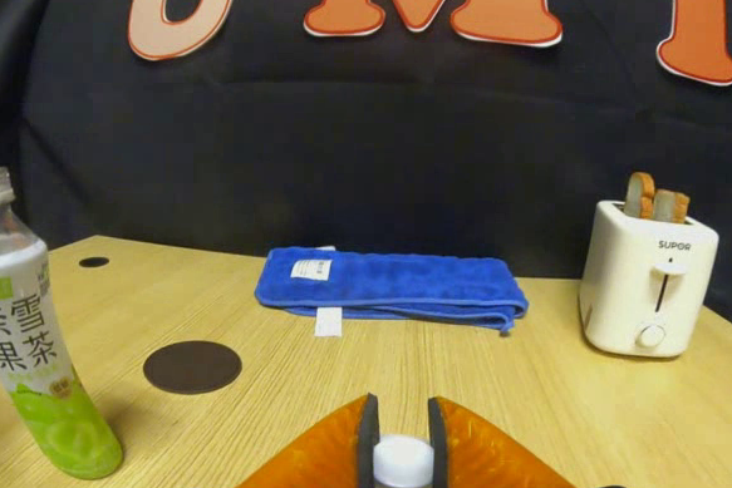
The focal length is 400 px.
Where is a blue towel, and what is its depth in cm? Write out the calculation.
Pixel: (386, 286)
Opposite edges: (262, 274), (525, 298)
Apparent size = √((525 - 262)² + (298 - 274)²) = 264 px
Physical size ≈ 38.2 cm
Depth = focal length · physical size / apparent size = 400 · 38.2 / 264 = 57.9 cm
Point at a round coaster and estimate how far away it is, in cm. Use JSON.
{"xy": [190, 368], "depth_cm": 33.1}
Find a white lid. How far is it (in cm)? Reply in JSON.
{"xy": [402, 456], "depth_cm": 10.4}
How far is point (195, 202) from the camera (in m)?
0.669
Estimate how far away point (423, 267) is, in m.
0.609
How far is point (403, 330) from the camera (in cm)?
47.6
